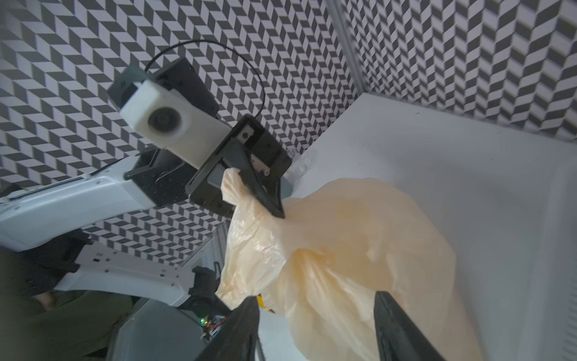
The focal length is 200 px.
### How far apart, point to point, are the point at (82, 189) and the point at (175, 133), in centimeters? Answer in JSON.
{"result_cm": 21.1}

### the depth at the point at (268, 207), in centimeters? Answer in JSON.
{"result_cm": 17.0}

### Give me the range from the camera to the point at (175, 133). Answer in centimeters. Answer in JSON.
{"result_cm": 16.1}

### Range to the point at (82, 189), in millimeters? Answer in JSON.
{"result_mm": 260}

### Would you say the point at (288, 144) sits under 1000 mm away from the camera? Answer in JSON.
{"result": true}

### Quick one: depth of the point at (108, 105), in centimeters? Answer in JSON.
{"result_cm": 49.1}

